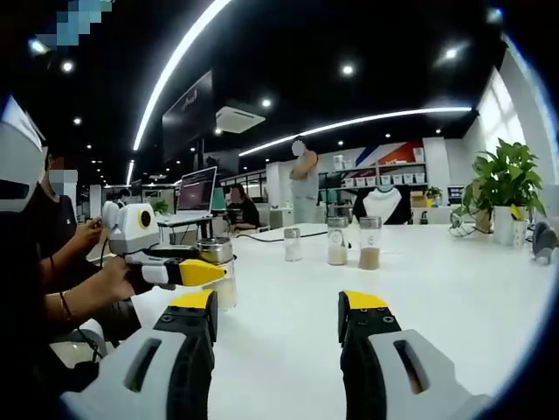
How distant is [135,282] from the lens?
0.184 metres

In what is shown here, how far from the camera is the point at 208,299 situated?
0.298ft

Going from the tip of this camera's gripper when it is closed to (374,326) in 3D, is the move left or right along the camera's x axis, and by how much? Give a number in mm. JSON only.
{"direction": "right", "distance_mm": 31}

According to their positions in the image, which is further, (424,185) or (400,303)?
(424,185)

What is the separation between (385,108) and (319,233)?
4048 mm

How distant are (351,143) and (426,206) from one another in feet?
12.209

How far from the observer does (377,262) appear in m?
0.381

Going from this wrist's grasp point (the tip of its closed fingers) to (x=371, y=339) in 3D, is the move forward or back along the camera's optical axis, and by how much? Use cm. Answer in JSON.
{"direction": "back", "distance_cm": 7.8}

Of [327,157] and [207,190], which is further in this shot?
[327,157]

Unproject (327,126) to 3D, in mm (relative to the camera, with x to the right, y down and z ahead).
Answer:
(1174, -1952, 3884)

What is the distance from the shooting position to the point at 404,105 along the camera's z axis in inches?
113.06

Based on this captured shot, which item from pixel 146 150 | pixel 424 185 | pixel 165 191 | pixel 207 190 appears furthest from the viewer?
pixel 165 191

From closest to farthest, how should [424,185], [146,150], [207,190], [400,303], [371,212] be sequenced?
[400,303]
[207,190]
[371,212]
[424,185]
[146,150]

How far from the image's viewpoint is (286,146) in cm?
574.0

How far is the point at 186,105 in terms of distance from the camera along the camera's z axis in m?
0.821

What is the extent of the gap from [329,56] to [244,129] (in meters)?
2.444

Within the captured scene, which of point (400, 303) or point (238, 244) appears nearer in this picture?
point (400, 303)

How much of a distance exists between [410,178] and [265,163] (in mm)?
4505

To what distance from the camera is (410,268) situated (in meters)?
0.340

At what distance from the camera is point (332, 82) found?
8.354 ft

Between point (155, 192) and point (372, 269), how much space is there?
6335 mm

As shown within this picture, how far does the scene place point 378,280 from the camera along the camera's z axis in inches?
12.60

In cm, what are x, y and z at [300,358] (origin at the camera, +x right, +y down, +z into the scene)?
(2.5, 16.2, 15.2)

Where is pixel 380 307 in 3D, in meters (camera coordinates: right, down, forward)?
(0.053, 0.051, 0.075)

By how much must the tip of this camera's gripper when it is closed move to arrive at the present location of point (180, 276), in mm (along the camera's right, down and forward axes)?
(-115, 16, 39)

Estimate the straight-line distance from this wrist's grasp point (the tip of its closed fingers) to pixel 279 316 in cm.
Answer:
15.8

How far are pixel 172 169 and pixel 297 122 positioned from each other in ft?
13.082
